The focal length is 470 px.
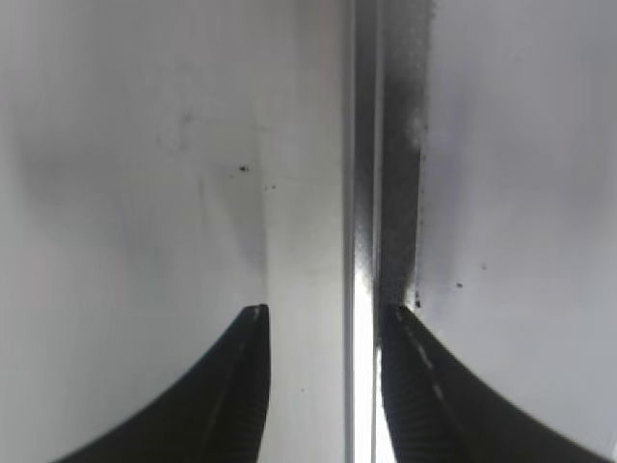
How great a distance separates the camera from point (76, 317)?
147 millimetres

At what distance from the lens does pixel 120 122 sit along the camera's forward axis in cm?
12.3

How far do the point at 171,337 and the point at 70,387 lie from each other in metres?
0.041

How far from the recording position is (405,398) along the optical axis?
95 millimetres

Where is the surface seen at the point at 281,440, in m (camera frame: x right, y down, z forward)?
(-0.009, 0.075, 0.160)

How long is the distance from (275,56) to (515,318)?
0.097 m

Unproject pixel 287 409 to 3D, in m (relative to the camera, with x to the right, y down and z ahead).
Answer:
(-0.007, 0.063, 0.154)

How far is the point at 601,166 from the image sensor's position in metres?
0.118

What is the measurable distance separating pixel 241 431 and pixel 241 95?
7.6 cm

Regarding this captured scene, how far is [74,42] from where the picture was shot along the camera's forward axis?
117mm

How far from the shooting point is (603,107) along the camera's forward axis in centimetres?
11.3

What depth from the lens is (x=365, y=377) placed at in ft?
0.471

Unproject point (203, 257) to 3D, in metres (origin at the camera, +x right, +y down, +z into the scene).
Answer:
(-0.030, 0.012, 0.136)

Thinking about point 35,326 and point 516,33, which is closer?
point 516,33

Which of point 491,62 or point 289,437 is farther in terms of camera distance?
point 289,437

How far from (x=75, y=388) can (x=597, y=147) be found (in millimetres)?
169

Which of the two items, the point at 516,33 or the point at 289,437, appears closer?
the point at 516,33

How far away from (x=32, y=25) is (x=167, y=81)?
0.035m

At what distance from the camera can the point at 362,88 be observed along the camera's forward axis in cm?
11.5

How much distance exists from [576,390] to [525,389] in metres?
0.015

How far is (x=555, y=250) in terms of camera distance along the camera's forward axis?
0.416 feet
